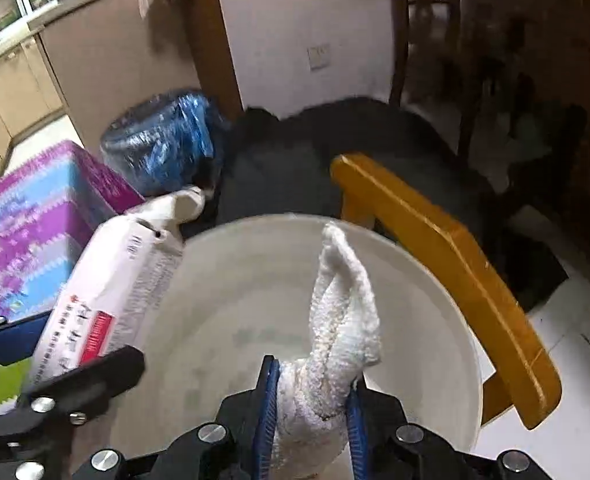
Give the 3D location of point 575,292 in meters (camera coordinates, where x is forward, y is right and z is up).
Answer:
(0.781, 0.805, -0.130)

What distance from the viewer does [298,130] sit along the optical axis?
1.13 metres

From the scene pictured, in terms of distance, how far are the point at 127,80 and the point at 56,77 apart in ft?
0.94

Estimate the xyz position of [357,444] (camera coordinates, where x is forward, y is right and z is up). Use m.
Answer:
(0.079, 0.016, -0.052)

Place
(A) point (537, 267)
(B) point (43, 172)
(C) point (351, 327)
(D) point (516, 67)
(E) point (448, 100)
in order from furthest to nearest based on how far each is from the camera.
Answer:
1. (E) point (448, 100)
2. (D) point (516, 67)
3. (A) point (537, 267)
4. (B) point (43, 172)
5. (C) point (351, 327)

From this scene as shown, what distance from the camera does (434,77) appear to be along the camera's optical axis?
140.8 cm

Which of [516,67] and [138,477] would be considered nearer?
[138,477]

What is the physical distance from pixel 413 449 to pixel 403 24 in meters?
1.46

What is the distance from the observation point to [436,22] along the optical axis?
1201 millimetres

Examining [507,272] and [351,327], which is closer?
[351,327]

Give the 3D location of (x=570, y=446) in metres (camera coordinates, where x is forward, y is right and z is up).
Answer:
(0.520, 0.629, -0.454)

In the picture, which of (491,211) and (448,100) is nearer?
(491,211)

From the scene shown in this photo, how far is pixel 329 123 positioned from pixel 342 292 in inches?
44.53

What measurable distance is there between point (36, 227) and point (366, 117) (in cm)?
104.9

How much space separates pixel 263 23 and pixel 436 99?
35.80 inches

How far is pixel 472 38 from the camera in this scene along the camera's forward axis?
1141mm

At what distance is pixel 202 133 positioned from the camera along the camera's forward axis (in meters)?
1.05

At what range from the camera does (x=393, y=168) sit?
95.7 cm

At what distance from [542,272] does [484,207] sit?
26.2 cm

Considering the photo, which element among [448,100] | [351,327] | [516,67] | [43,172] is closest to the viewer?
[351,327]

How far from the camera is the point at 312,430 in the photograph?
0.10 metres

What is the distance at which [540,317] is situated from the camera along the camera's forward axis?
0.76 metres

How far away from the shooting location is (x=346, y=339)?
9.3 cm
